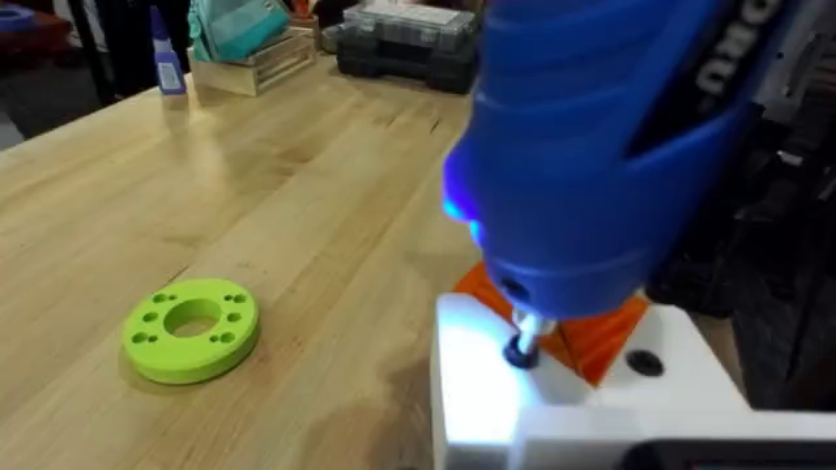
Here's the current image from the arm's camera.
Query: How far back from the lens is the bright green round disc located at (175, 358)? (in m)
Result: Approximately 0.314 m.
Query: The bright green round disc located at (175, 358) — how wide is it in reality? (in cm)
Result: Approximately 8.8 cm.
